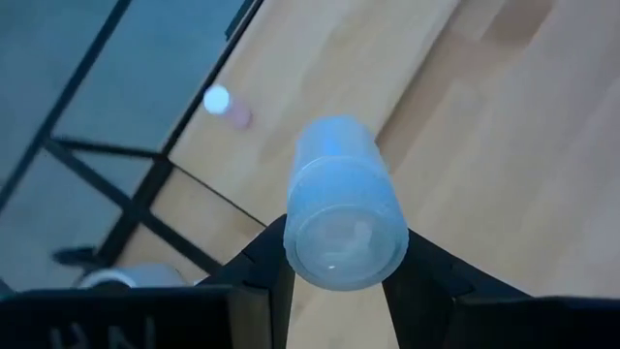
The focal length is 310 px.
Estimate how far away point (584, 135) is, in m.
0.33
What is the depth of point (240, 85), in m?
0.36
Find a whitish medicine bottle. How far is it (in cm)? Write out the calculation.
Pixel: (345, 228)
Opposite edges: (286, 222), (392, 186)
Apparent size = sqrt((392 - 286)^2 + (222 - 186)^2) = 112 px
Physical size ≈ 2.9 cm
Depth = focal length * physical size / apparent size = 310 * 2.9 / 112 = 8.0 cm
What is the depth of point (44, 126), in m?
1.57
